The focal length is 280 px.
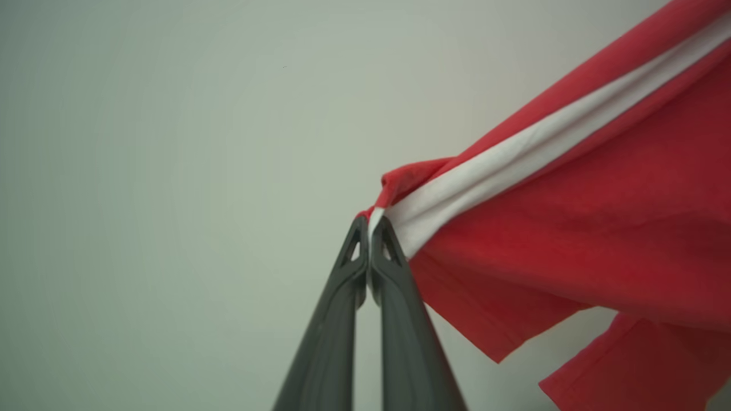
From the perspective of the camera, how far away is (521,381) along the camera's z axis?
41.0 centimetres

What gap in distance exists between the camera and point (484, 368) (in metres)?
0.405

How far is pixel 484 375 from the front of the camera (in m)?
0.406

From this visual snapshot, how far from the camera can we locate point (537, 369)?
410 millimetres

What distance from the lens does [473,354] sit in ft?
1.317
